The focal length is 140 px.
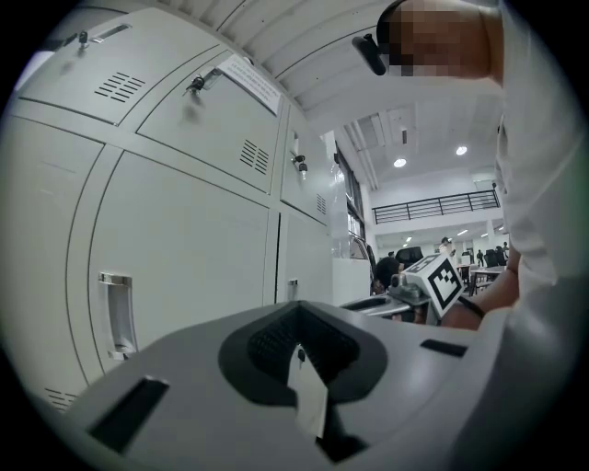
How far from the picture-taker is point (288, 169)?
0.344m

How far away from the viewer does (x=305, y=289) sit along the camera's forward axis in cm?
33.8

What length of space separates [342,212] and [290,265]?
26.44 inches

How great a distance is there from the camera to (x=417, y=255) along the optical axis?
117.6cm

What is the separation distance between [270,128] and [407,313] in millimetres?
468

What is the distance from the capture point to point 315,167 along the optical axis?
1.566ft

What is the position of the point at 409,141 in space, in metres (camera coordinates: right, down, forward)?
(3.661, -3.080, 3.217)

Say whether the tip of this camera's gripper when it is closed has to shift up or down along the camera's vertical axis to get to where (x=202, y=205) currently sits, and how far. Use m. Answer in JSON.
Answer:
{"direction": "up", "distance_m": 0.097}

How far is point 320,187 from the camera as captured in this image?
0.494m

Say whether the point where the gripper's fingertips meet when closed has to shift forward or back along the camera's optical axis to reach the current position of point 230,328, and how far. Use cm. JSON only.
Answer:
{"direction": "back", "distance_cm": 5.1}

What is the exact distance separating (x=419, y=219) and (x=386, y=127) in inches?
145.37

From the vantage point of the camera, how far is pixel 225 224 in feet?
0.665

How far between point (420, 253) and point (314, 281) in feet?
4.889

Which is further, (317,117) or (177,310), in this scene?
(317,117)

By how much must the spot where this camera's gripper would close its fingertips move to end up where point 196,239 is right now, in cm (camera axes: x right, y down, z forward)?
(-14.4, -4.8, 5.6)

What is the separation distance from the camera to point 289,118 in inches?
14.98

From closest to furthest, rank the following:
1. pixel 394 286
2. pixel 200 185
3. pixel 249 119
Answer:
pixel 200 185 < pixel 394 286 < pixel 249 119

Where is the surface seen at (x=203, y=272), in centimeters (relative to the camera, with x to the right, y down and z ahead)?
(-12.8, 5.1, 16.9)

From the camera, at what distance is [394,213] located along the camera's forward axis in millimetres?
5076

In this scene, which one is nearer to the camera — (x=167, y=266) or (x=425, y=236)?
(x=167, y=266)

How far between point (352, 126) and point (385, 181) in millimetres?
3267

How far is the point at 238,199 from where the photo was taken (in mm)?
226

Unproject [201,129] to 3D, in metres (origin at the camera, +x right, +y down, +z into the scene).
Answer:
(-0.158, -0.178, 0.170)

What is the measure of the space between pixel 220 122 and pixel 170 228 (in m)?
0.212

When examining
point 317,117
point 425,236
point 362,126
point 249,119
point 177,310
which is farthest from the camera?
point 425,236

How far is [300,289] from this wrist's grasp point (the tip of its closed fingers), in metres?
0.222
